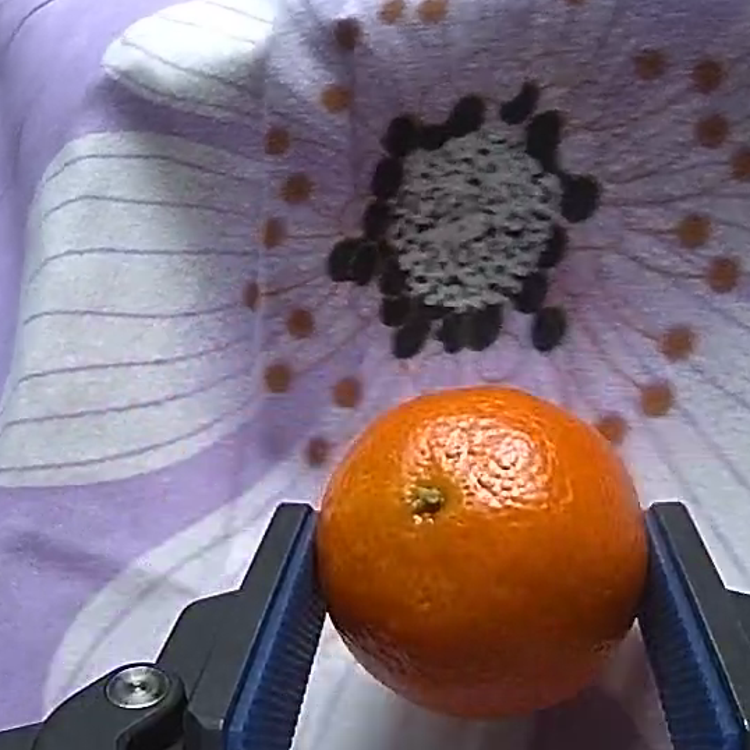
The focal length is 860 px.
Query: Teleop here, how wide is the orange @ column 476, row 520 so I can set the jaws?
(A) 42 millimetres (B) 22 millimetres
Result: A
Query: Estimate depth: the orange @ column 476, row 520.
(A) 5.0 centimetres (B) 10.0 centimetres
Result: B
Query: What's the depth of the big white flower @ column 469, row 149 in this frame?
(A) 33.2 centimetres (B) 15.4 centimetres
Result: B
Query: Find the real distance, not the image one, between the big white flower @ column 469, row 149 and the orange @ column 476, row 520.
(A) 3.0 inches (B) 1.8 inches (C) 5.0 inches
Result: A
